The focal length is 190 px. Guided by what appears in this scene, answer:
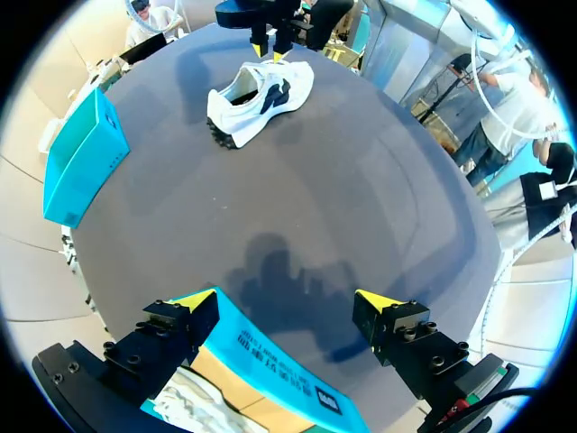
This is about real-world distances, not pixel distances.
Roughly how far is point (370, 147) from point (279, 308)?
1.203ft

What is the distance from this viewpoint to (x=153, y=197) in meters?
0.320

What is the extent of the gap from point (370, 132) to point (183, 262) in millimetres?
472

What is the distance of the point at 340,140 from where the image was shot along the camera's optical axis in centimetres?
36.3

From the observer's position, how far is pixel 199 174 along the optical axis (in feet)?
1.095

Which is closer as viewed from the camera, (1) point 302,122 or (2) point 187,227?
(2) point 187,227

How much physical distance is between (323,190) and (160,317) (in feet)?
1.033

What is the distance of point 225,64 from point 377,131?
1.605ft

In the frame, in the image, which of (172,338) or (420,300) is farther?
(420,300)

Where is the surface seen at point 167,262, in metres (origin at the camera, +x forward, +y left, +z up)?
(0.294, 0.219, -0.077)

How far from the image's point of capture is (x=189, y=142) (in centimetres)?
35.0

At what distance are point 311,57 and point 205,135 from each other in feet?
1.415

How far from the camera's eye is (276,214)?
323mm

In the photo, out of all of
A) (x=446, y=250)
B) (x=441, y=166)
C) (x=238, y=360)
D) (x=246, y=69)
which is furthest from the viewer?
(x=441, y=166)

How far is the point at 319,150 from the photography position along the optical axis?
35.5 centimetres

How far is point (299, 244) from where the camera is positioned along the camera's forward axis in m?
0.313

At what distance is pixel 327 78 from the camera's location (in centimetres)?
41.1

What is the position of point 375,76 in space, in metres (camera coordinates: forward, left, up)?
(0.598, -0.394, 0.643)

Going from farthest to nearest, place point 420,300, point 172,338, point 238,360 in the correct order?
point 420,300, point 238,360, point 172,338

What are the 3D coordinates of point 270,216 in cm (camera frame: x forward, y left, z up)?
(32.1, 2.9, 0.8)

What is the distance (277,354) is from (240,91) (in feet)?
1.555

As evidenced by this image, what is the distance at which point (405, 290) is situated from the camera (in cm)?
30.1
